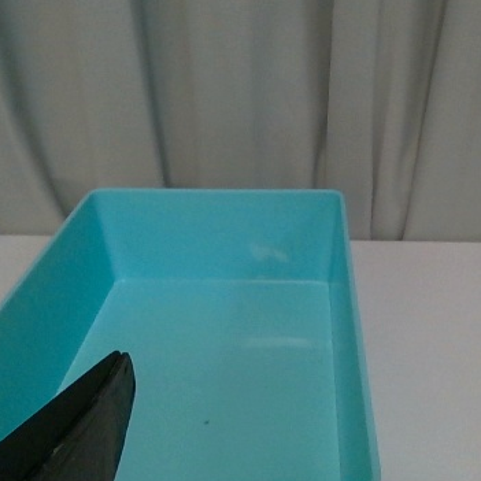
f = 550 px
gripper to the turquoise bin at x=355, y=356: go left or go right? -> Right
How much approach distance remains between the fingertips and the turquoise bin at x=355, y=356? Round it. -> 17 centimetres
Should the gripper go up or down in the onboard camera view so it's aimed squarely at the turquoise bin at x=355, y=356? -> Down
